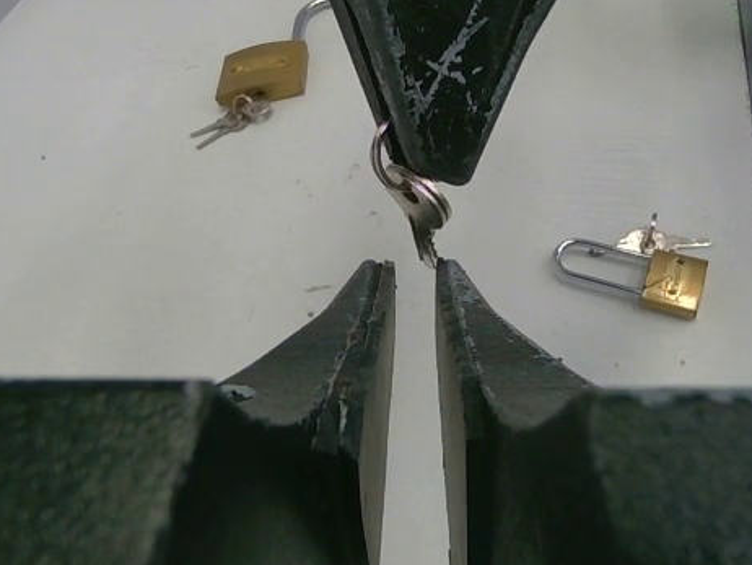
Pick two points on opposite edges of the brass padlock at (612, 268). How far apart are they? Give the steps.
Real size ≈ 7.4 cm
Edges: (554, 254), (702, 291)
Apparent size = √((702 − 554)² + (291 − 254)²) = 153 px
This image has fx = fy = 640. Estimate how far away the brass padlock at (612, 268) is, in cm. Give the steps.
Distance = focal length × real size ÷ apparent size = 640 × 7.4 ÷ 153 = 31.0 cm
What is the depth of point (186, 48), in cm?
55.1
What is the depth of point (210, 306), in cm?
37.3
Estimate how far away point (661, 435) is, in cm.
3.2
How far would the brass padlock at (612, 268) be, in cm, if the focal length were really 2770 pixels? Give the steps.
Distance = focal length × real size ÷ apparent size = 2770 × 7.4 ÷ 153 = 134.0 cm
